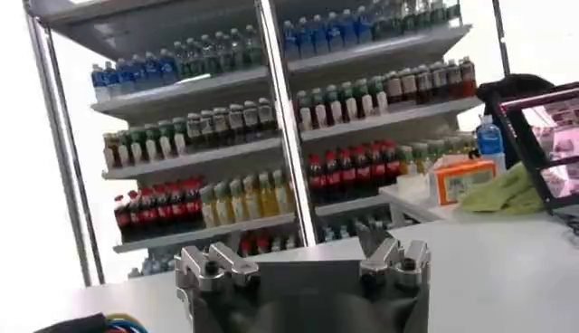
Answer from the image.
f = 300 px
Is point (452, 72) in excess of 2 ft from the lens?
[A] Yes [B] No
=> A
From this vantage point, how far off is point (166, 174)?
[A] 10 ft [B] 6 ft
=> B
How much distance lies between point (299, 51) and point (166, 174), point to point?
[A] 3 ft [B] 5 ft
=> A
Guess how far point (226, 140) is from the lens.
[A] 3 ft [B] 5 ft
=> B
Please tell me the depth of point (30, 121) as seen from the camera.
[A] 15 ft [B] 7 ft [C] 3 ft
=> B
